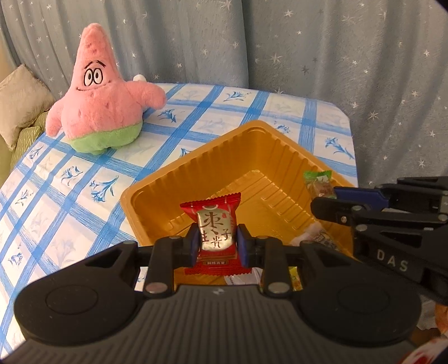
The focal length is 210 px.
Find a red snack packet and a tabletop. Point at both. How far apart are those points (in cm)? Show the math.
Red snack packet: at (213, 235), depth ≈ 14.0 cm
Tabletop: at (70, 179), depth ≈ 33.8 cm
Gap in the image plane ≈ 29.1 cm
Depth gap = 33.8 − 14.0 = 19.8 cm
Straight-line distance = √(gap in the image plane² + depth gap²) = √(29.1² + 19.8²) = 35.2 cm
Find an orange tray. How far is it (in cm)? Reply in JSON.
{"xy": [157, 184], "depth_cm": 23.2}
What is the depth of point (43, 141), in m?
0.45
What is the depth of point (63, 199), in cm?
30.8
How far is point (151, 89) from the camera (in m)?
0.34
